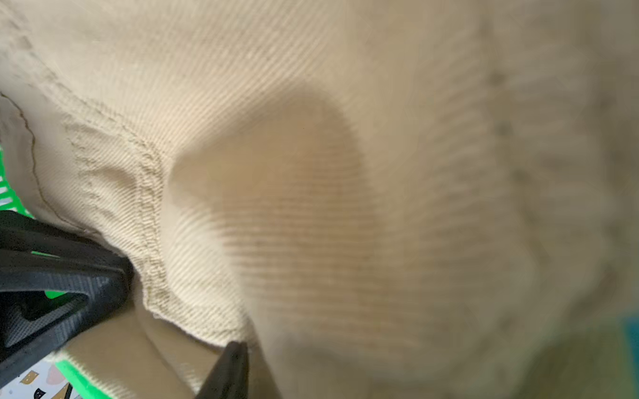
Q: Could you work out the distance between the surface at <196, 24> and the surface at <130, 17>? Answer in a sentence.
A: distance from the surface at <196, 24> to the surface at <130, 17> is roughly 0.017 m
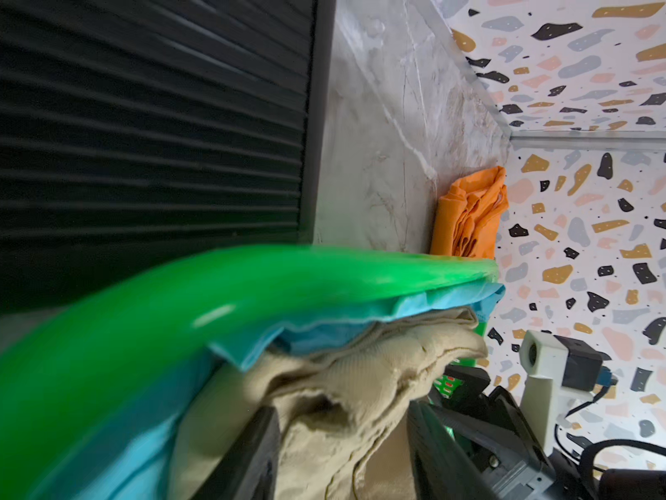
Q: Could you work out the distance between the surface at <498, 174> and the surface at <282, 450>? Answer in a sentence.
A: distance from the surface at <498, 174> to the surface at <282, 450> is roughly 0.536 m
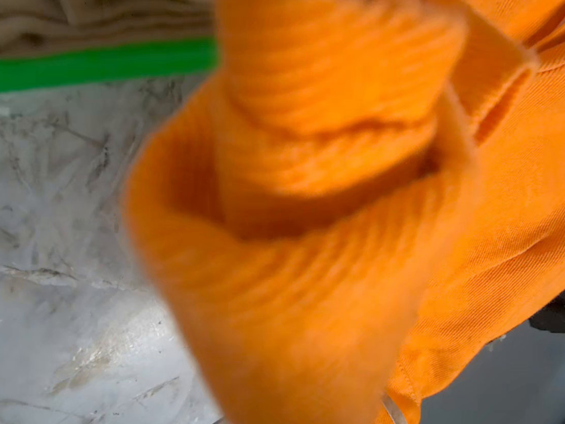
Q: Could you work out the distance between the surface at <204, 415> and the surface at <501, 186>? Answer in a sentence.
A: distance from the surface at <204, 415> to the surface at <501, 186> is roughly 0.299 m
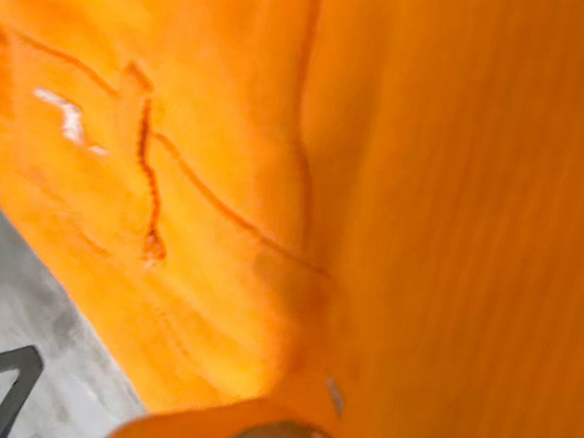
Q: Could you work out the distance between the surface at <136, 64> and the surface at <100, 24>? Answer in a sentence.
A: distance from the surface at <136, 64> to the surface at <100, 24> is roughly 0.015 m
